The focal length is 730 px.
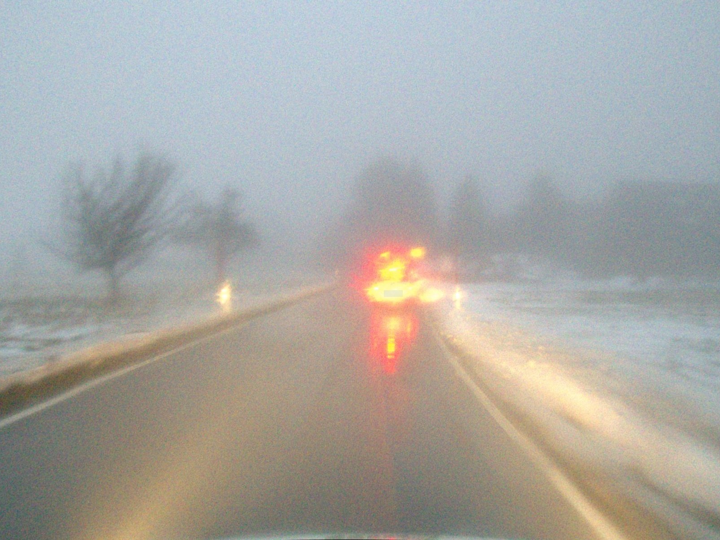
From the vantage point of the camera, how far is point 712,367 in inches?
463

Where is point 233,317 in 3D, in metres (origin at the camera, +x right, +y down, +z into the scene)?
(-3.61, 1.28, 20.67)

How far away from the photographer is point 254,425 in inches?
278

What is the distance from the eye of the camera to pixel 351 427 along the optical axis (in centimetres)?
685

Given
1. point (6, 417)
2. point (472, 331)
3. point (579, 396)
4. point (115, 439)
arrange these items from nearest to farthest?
1. point (115, 439)
2. point (6, 417)
3. point (579, 396)
4. point (472, 331)

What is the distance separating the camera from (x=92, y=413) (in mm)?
7317

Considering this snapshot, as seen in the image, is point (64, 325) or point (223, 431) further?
point (64, 325)

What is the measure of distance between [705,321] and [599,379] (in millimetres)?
12339

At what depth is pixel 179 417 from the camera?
23.7 feet

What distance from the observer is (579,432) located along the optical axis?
733cm

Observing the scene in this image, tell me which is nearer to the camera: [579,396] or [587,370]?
[579,396]

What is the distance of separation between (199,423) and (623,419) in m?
4.21

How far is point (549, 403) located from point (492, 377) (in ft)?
6.04

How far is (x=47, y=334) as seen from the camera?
1797cm

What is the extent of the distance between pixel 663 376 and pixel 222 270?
43.6ft

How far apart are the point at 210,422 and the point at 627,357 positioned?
8.22 m

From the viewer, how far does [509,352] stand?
495 inches

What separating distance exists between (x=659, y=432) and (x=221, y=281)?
51.4ft

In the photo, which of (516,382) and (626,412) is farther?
(516,382)

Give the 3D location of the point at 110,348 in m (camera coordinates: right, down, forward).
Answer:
(-4.06, 1.21, 11.74)

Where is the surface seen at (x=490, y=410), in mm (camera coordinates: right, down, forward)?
(1472, 1501, 8225)

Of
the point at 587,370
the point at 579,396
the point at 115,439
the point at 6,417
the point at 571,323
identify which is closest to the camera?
the point at 115,439

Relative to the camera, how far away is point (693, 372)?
36.6ft
